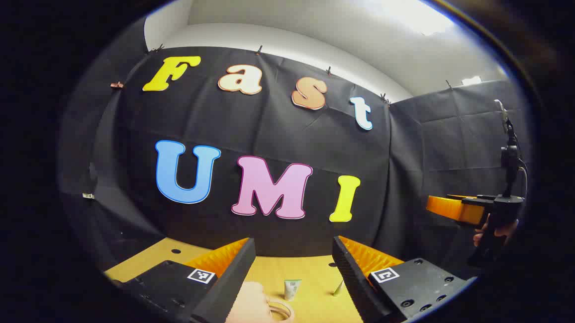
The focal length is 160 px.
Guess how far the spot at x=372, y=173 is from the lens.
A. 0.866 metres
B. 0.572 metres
A
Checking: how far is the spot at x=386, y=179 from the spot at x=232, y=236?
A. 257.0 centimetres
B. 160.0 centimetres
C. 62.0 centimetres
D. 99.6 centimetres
D
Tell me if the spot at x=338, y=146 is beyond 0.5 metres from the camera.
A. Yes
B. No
A
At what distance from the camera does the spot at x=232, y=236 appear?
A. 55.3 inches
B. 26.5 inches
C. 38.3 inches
B
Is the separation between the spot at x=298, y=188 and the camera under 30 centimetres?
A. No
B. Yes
A
